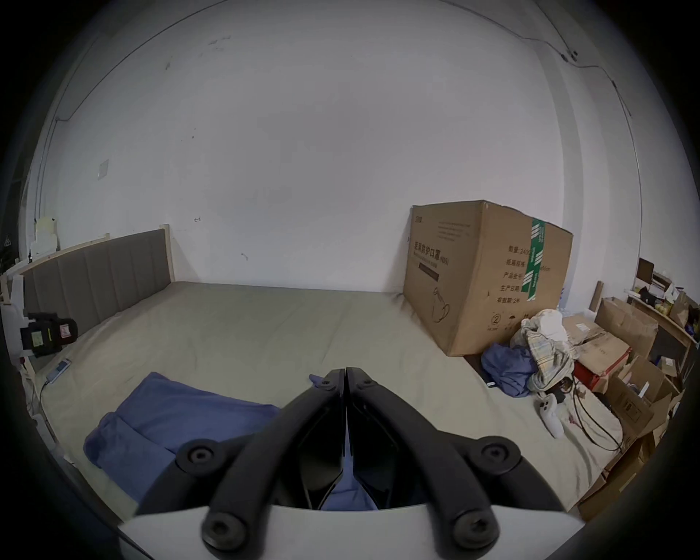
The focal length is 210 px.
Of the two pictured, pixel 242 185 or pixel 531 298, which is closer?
pixel 531 298

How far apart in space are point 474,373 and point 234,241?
4.202 ft

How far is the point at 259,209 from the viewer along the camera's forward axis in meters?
1.023

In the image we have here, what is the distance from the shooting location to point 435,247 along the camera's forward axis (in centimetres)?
78.1

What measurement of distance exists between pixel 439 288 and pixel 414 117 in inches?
37.78

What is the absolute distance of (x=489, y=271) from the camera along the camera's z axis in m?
0.521

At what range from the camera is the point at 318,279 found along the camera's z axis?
1.157m

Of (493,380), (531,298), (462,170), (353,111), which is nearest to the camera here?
(493,380)

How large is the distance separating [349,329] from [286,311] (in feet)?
0.947

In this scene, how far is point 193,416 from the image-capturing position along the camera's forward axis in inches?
11.54

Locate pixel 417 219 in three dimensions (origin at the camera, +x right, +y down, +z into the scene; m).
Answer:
(0.340, -0.309, 0.980)

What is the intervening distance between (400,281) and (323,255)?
46.2 cm

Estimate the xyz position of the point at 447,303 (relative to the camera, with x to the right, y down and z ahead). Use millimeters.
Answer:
(336, 78, 666)

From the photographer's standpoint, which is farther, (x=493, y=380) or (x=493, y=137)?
(x=493, y=137)

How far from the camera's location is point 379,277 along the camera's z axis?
3.845ft

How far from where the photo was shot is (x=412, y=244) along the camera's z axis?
105.3cm

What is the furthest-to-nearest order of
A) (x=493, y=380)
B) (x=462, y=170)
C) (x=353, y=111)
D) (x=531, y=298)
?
(x=462, y=170)
(x=353, y=111)
(x=531, y=298)
(x=493, y=380)

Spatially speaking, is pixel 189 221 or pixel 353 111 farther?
pixel 189 221

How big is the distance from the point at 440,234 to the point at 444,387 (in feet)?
1.780

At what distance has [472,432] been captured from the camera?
12.71 inches

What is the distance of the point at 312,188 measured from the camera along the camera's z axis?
39.67 inches

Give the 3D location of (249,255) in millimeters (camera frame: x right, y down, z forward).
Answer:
(-578, -147, 1093)

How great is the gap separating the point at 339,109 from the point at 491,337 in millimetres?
1275
